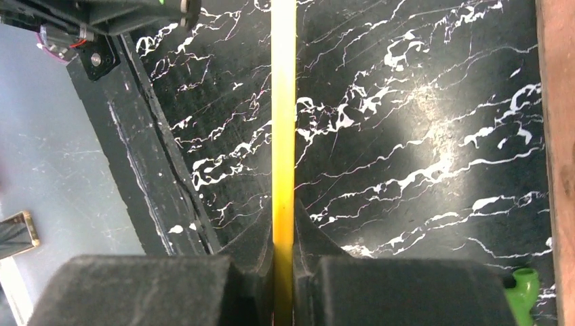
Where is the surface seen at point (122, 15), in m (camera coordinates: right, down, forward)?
(-0.137, -0.124, 0.240)

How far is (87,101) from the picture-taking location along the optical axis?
49.8 cm

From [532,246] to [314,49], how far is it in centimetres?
31.7

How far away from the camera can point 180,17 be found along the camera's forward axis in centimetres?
24.3

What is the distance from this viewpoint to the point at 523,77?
0.28 metres

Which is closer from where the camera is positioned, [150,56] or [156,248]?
[150,56]

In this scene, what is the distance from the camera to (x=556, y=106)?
0.27 m

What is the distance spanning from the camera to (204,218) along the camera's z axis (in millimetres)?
443

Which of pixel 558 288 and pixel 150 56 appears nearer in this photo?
pixel 558 288

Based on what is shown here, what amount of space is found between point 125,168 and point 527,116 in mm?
546

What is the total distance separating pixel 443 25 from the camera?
0.988 feet

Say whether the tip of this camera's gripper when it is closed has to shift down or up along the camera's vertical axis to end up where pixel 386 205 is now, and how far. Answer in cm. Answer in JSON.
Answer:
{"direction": "down", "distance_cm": 2.9}

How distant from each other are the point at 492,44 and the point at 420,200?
174 mm

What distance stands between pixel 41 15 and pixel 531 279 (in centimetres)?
48.7

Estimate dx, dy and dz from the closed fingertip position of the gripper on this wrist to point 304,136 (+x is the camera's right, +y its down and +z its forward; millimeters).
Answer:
(29, -54, 220)

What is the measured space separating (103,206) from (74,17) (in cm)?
38.5

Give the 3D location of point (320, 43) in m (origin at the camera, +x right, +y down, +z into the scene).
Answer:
(0.038, -0.145, 0.348)

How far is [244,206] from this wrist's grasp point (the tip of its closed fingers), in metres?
0.27

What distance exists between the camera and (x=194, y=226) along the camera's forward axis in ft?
1.49

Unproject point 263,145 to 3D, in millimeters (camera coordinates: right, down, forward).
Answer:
(-33, -28, 391)

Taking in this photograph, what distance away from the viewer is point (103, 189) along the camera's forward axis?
1.676ft

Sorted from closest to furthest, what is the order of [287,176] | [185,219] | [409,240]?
[287,176], [409,240], [185,219]

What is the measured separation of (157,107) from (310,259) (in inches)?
17.29

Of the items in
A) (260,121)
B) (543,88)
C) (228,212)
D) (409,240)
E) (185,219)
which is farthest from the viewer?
(185,219)

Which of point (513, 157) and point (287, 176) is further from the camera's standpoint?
point (513, 157)

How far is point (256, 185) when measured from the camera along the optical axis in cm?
40.3

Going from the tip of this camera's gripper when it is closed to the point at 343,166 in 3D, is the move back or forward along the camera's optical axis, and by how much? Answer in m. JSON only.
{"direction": "forward", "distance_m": 0.208}
